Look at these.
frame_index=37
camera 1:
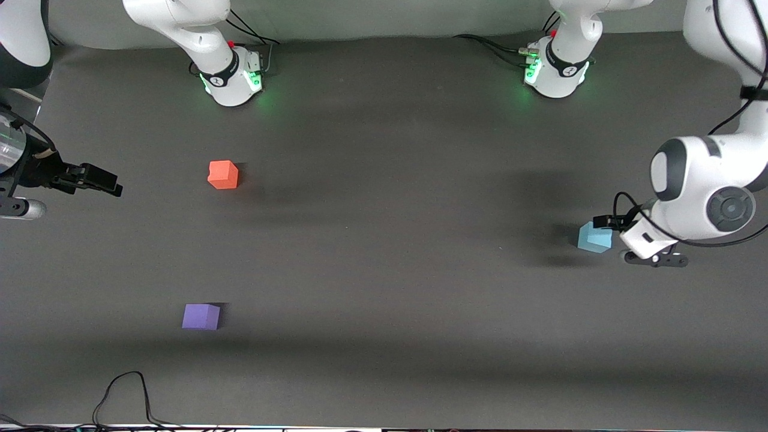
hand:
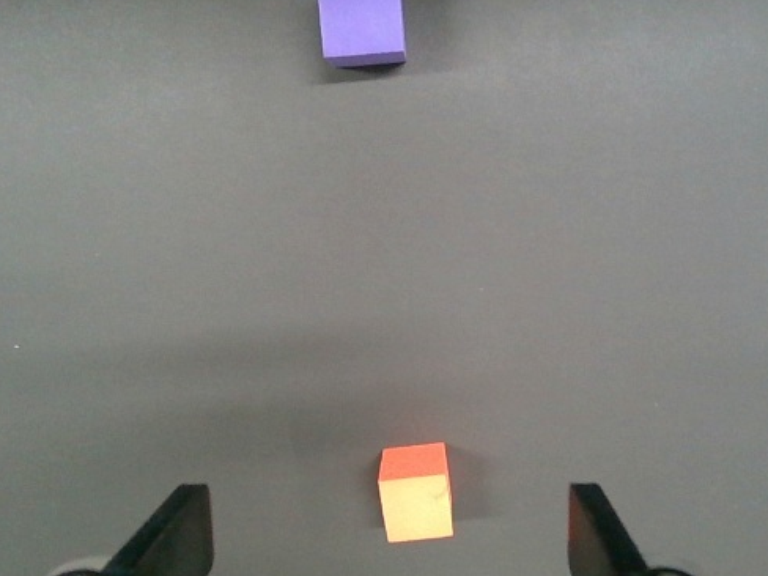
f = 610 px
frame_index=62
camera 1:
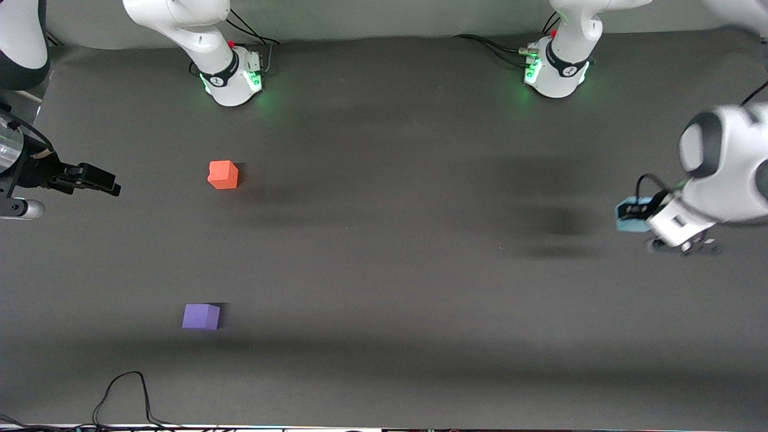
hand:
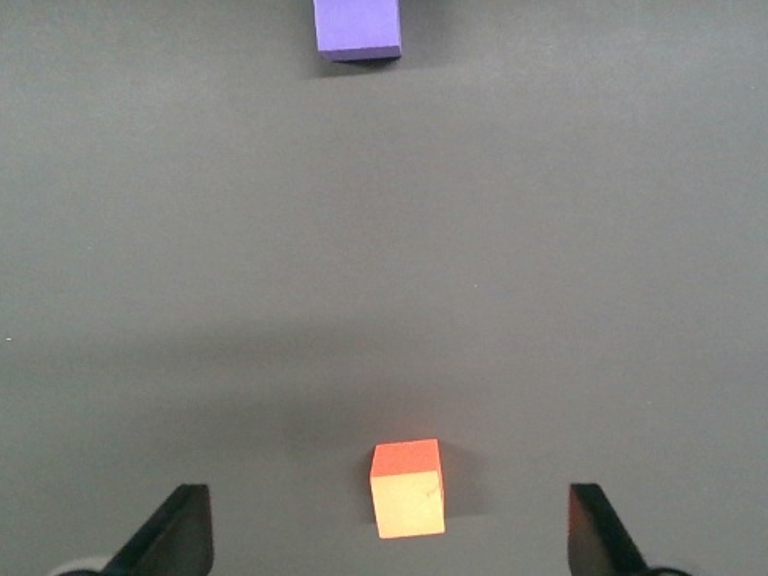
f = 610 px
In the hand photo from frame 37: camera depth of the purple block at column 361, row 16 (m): 0.448
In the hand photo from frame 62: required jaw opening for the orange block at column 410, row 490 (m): 0.063
